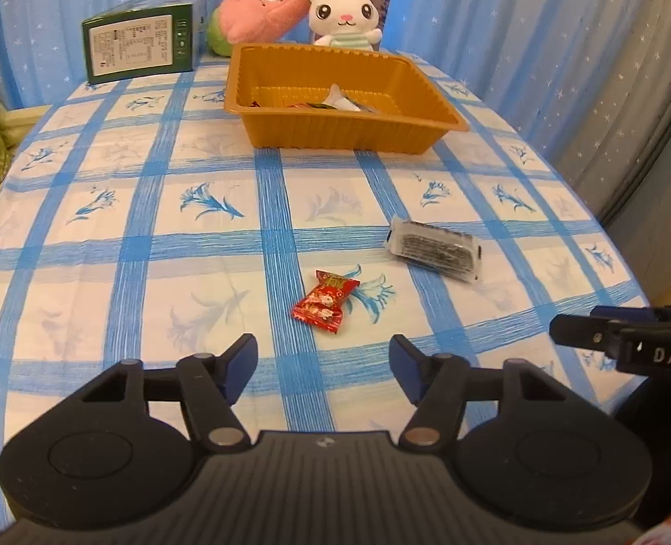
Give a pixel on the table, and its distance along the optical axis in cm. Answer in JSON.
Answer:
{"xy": [108, 262], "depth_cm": 22.6}

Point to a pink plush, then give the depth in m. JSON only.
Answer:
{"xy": [262, 18], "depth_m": 0.464}

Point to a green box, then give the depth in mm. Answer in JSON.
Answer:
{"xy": [142, 47], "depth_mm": 394}

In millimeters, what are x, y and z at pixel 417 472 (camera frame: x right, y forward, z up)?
(15, 51, -36)

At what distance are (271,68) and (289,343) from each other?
39.7 centimetres

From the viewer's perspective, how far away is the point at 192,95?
1.321 ft

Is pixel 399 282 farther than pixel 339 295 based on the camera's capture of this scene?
Yes

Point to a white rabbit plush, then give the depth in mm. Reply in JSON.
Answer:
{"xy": [344, 13], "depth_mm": 437}

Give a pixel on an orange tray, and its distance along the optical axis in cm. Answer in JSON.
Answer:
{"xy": [333, 130], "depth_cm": 33.5}

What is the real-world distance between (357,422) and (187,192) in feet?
0.81

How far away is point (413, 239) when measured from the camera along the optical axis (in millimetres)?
272

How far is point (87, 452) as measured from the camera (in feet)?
0.15

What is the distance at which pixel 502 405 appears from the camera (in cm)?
6.8

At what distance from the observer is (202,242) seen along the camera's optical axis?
256mm

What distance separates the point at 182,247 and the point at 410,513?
0.835ft

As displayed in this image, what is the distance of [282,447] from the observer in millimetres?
58

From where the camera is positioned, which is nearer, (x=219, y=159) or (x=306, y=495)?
(x=306, y=495)

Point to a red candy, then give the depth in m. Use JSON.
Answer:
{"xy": [326, 301], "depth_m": 0.226}

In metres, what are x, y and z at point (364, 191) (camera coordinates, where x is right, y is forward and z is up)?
(0.029, 0.331, 0.081)

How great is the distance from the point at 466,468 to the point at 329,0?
627mm

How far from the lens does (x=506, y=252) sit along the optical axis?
31.5cm

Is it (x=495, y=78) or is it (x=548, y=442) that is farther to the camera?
(x=495, y=78)

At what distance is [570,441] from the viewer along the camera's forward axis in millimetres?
51
